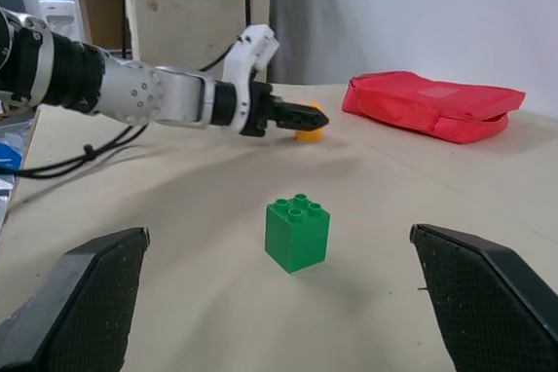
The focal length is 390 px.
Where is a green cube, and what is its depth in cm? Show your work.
Pixel: (298, 232)
Endpoints: (297, 194), (297, 270)
Size in pixels = 270 - 194 = 76 px
Physical size ~ 5.1 cm
Distance = focal length * physical size / size in pixels = 390 * 5.1 / 76 = 26.2 cm
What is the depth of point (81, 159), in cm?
40.2
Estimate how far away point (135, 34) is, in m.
1.08
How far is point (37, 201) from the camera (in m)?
0.33
